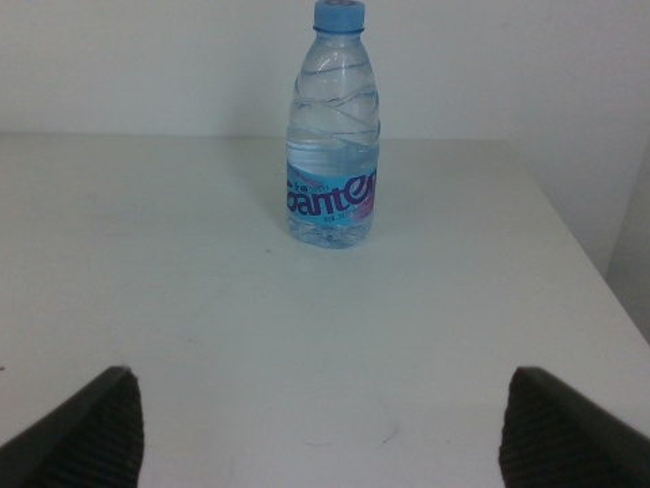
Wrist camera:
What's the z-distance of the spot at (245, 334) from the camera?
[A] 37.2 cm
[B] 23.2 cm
A
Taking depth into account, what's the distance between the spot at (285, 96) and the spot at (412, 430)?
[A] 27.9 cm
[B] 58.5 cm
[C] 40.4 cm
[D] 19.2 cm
C
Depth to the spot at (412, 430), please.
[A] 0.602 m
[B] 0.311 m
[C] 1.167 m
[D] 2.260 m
B
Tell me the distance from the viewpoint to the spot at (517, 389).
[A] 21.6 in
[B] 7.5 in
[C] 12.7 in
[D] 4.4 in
D
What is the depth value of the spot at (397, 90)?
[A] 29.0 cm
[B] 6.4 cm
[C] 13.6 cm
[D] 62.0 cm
D
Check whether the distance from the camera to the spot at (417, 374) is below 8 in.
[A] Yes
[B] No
B
